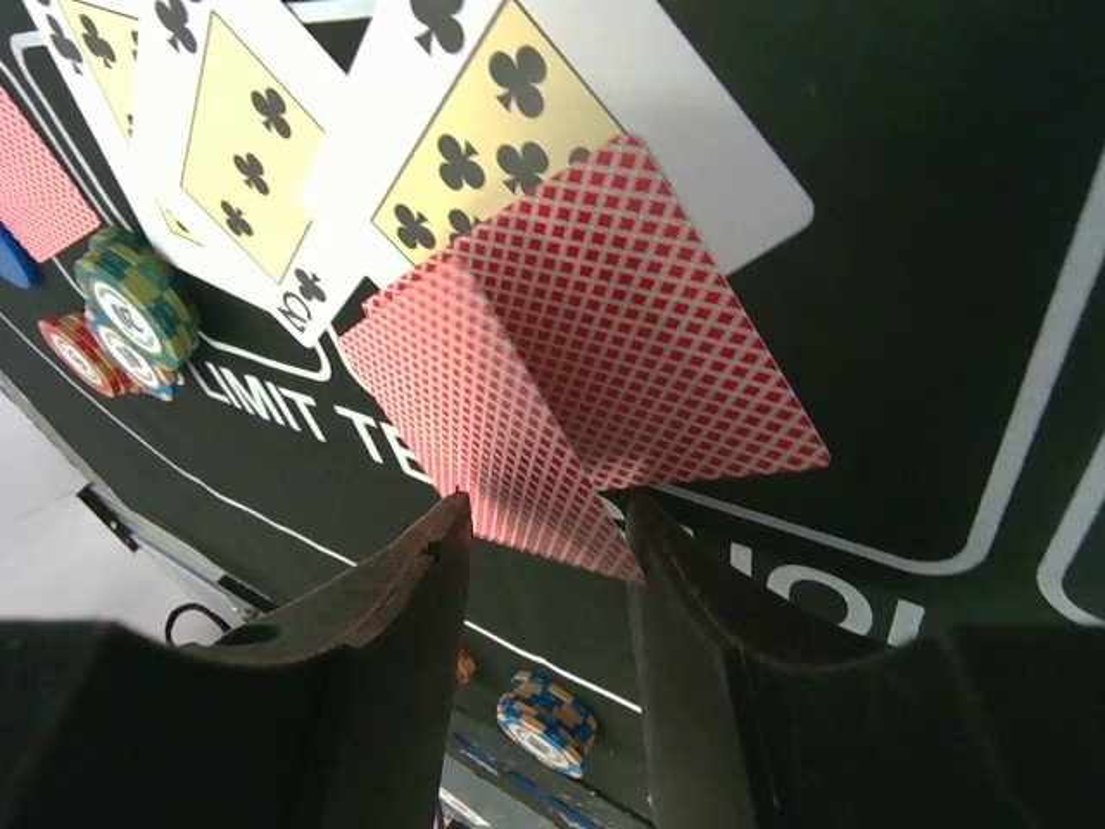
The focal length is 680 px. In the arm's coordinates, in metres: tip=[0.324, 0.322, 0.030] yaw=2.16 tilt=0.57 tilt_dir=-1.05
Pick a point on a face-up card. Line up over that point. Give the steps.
Face-up card: at (496, 94)
Where the gripper would land: (546, 511)
Offset right in the image ~ -0.015 m
Offset up in the image ~ 0.084 m
Image right, in the arm's axes = (cos(yaw), sin(yaw)) = (cos(2.16), sin(2.16)) = (-0.556, 0.831)
Image up, in the arm's axes = (-sin(yaw), cos(yaw)) = (-0.831, -0.556)
Move = offset right * image right + offset up * image up = -0.015 * (-0.556, 0.831) + 0.084 * (-0.831, -0.556) = (-0.061, -0.059) m
New position = tip + move = (0.324, 0.322) + (-0.061, -0.059) = (0.263, 0.263) m
Distance to move = sqrt((-0.061)**2 + (-0.059)**2) = 0.085 m
Lined up to begin with (within 0.02 m)? 0.085 >= 0.02, so no
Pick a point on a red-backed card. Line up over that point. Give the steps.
Red-backed card: at (47, 215)
Where the gripper would land: (546, 511)
Offset right in the image ~ -0.208 m
Offset up in the image ~ 0.004 m
Image right, in the arm's axes = (cos(yaw), sin(yaw)) = (cos(2.16), sin(2.16)) = (-0.556, 0.831)
Image up, in the arm's axes = (-sin(yaw), cos(yaw)) = (-0.831, -0.556)
Move = offset right * image right + offset up * image up = -0.208 * (-0.556, 0.831) + 0.004 * (-0.831, -0.556) = (0.112, -0.175) m
New position = tip + move = (0.324, 0.322) + (0.112, -0.175) = (0.436, 0.147) m
Distance to move = sqrt(0.112**2 + (-0.175)**2) = 0.208 m
Lined up to begin with (within 0.02 m)? 0.208 >= 0.02, so no
